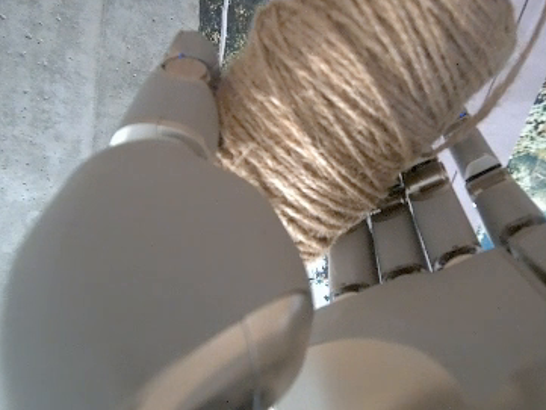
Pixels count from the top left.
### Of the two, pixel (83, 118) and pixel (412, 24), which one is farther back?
pixel (83, 118)

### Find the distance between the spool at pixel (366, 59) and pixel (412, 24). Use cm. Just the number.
1.4

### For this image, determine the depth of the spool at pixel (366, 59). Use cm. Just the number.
8.1

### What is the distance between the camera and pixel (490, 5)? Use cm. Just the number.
7.5

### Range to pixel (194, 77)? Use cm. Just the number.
9.9

